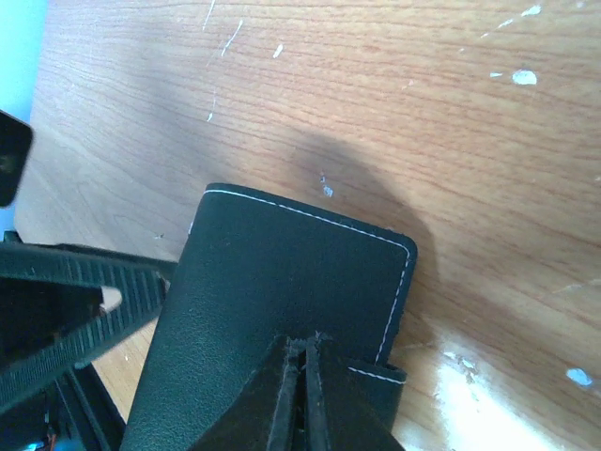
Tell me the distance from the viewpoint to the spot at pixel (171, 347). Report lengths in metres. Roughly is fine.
0.10m
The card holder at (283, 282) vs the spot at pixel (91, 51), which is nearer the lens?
the card holder at (283, 282)
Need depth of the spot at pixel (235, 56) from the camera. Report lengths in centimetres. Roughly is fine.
19cm
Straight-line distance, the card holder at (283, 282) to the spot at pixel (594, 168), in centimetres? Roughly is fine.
8cm
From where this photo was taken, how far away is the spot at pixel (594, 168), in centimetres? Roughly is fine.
9cm
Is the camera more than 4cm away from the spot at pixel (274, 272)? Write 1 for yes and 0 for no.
1
